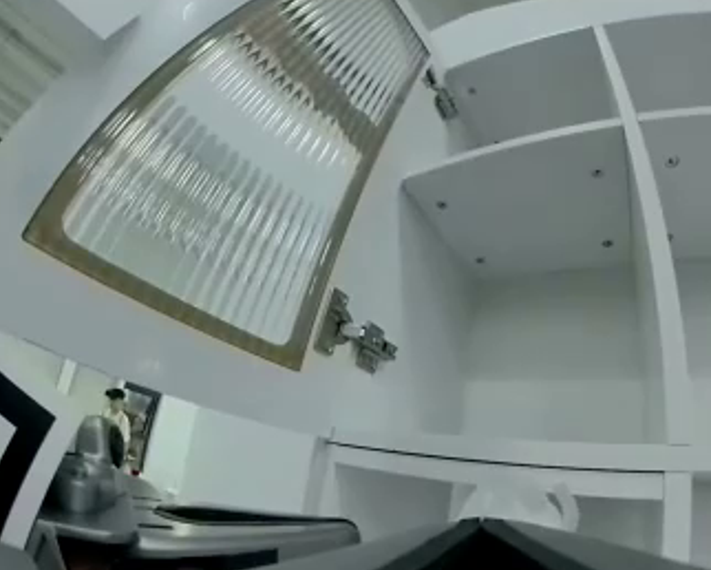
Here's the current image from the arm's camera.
<question>What margin of depth does the spot at pixel [584, 272] have over the spot at pixel [259, 376]?
[a] 0.119m
[b] 0.182m</question>
<answer>[b]</answer>
<question>What distance separates the spot at pixel [228, 188] from the camera?
[a] 0.277m
[b] 0.390m</question>
<answer>[a]</answer>
<question>Taking 0.8m as the threshold, is the spot at pixel [570, 319] beyond it from the camera?
[a] No
[b] Yes</question>
<answer>[a]</answer>
<question>depth check: the spot at pixel [548, 376] beyond the spot at pixel [354, 493]?
[a] No
[b] Yes</question>
<answer>[b]</answer>
